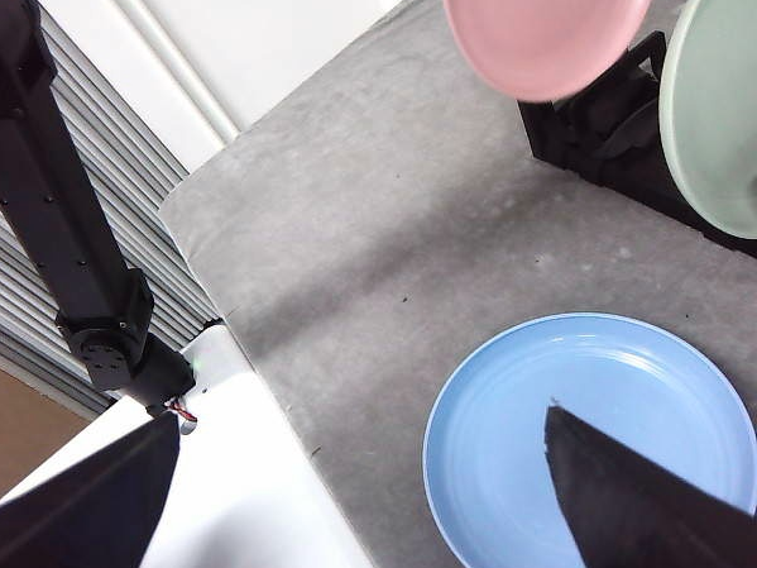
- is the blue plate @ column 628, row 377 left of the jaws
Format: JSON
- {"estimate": false}
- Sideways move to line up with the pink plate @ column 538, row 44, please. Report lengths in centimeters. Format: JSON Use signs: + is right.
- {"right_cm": 12.4}
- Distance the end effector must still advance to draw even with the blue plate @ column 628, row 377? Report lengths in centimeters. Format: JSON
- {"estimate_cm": 23.1}
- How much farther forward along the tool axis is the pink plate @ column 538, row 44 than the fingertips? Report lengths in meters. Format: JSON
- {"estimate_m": 0.333}
